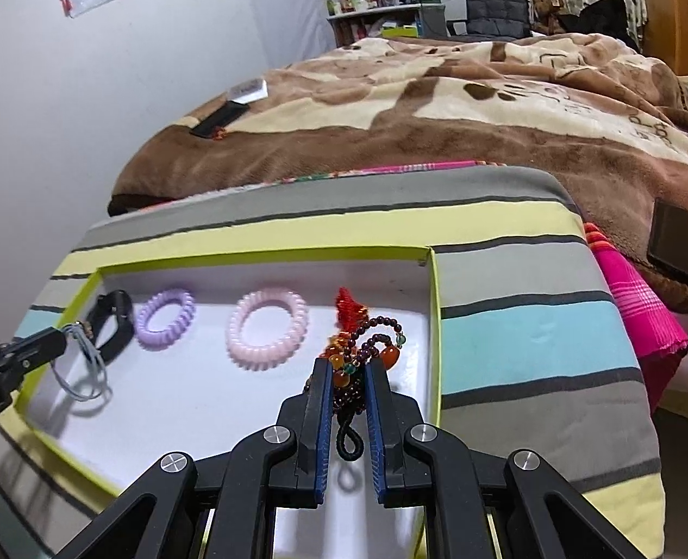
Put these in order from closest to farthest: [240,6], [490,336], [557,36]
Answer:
[490,336]
[557,36]
[240,6]

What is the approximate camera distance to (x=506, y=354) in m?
0.146

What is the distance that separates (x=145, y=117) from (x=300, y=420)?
167.5cm

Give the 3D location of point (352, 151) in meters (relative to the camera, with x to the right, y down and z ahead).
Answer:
(0.012, -0.188, 0.467)

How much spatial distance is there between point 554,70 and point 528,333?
0.886m

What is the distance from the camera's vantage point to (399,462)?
7.0 centimetres

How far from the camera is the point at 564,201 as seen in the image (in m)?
0.220

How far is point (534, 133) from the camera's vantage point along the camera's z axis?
0.441 meters

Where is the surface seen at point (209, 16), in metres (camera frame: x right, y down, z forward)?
(-0.709, -1.389, 1.250)

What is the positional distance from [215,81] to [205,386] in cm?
181.3

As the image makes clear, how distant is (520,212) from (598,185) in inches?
8.99

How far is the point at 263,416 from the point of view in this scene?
0.498 feet

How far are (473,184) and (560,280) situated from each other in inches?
4.56

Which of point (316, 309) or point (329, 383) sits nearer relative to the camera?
point (329, 383)

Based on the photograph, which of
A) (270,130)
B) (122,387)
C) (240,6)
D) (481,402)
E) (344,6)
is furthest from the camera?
(344,6)

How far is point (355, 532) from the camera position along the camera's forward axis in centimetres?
10.6

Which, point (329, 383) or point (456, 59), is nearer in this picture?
point (329, 383)

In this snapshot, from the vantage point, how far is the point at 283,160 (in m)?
0.484

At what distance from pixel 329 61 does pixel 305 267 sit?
1.050 metres

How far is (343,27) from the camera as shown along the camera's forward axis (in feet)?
6.516

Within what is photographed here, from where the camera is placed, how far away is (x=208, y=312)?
8.33 inches

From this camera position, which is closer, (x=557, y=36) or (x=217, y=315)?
(x=217, y=315)

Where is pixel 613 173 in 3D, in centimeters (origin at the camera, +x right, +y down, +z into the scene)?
(38.0, -15.3, 34.1)
